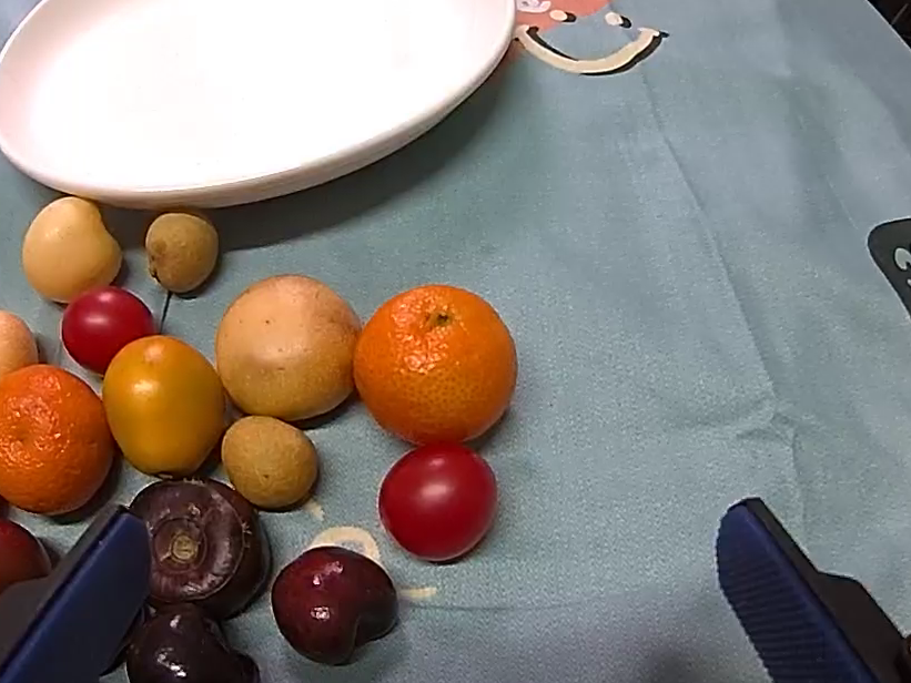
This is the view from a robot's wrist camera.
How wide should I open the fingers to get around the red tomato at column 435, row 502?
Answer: Close to 0.032 metres.
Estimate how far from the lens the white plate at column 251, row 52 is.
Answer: I'd estimate 0.310 metres.
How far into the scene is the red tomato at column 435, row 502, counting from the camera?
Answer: 0.171 metres.
